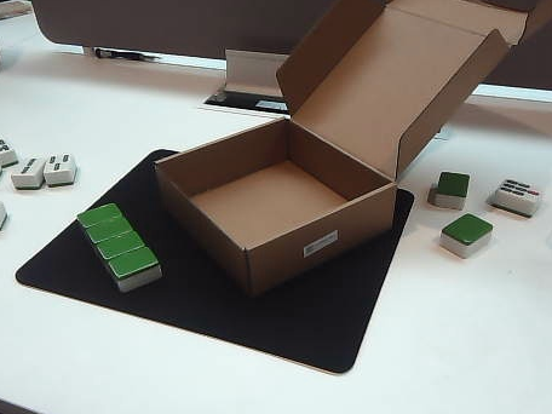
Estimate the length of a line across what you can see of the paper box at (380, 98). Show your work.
Actual size ≈ 41.9 cm
Edges: (208, 252), (488, 3)
Size in the image = √((488 - 208)² + (252 - 3)²) = 375 px
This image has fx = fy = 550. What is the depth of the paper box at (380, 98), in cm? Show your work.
Distance = focal length × actual size / size in the image = 550 × 41.9 / 375 = 61.5 cm
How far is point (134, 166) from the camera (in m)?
0.739
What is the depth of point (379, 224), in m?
0.580
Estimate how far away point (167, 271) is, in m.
0.569
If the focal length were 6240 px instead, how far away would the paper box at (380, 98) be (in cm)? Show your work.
Distance = focal length × actual size / size in the image = 6240 × 41.9 / 375 = 697.2 cm
